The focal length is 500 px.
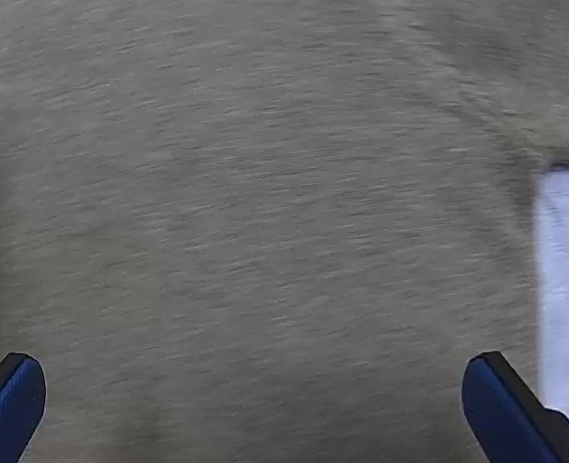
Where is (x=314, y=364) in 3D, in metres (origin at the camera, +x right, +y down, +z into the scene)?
(0.011, 0.046, 0.168)

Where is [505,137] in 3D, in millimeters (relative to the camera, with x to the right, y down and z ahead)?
(84, -35, 172)

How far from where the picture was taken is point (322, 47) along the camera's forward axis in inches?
7.05

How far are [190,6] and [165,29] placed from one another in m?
0.014

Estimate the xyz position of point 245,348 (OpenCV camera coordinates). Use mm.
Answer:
(-13, 41, 169)

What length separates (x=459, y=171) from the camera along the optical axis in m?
0.172

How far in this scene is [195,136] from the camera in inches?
6.99

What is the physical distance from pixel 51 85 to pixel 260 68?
87mm

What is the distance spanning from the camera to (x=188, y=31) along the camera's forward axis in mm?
181

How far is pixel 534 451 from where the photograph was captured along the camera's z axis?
0.251 ft

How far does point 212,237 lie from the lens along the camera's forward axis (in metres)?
0.174

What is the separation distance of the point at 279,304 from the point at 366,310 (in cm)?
3.0

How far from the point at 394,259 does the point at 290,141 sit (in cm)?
5.6

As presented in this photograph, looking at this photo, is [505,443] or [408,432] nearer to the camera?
[505,443]

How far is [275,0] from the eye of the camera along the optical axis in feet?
0.594

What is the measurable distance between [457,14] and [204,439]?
0.620ft

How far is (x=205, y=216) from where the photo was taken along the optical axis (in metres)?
0.175

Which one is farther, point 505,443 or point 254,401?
point 254,401

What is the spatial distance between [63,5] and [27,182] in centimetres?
8.0

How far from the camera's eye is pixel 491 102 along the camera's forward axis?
17.4 cm
